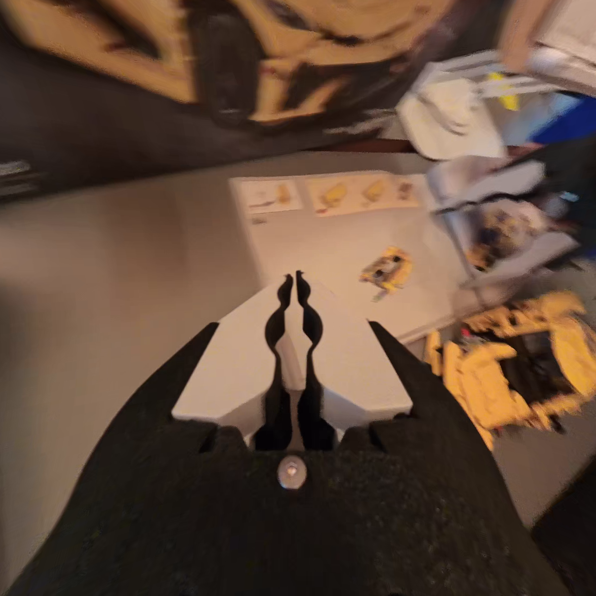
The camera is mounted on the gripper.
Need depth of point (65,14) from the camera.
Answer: 10.3 centimetres
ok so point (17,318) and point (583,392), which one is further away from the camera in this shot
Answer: point (583,392)
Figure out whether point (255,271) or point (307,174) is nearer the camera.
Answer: point (255,271)
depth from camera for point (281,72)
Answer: 17.3 centimetres
